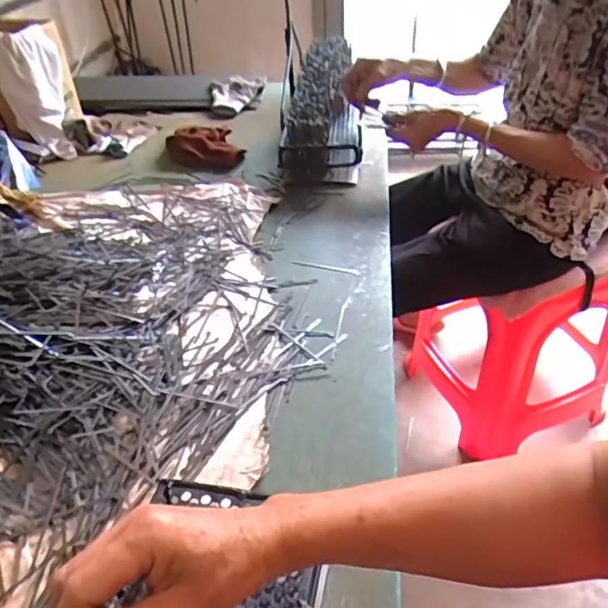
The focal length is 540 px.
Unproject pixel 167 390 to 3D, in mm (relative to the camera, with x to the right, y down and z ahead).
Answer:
(-163, 104, 640)

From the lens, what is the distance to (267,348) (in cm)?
70.5

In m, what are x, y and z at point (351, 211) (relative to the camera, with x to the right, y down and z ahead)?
(0.088, -0.172, 0.993)

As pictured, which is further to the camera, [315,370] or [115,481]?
[315,370]

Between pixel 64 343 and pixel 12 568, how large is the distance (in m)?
0.274

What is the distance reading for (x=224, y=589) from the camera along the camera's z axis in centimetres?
28.7

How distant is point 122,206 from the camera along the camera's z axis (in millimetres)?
1024

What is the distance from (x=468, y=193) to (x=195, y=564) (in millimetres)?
1034

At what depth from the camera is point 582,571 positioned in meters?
0.337

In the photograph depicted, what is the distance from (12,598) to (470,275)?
836 mm

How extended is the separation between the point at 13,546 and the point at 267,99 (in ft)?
4.141

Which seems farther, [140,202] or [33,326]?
[140,202]

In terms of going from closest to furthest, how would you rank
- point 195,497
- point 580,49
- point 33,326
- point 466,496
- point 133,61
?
point 466,496
point 195,497
point 33,326
point 580,49
point 133,61

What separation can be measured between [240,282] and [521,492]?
55.9cm

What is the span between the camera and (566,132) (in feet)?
2.758

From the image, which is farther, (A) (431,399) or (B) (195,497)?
(A) (431,399)

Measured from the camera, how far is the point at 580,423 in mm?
1328

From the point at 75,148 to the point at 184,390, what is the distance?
0.851 meters

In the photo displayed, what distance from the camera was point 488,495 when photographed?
32.8 centimetres

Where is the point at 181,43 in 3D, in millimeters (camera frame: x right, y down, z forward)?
(-452, -962, 1976)

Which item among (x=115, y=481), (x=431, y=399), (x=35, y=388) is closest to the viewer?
(x=115, y=481)

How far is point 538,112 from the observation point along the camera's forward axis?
0.870m

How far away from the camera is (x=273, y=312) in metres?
0.756
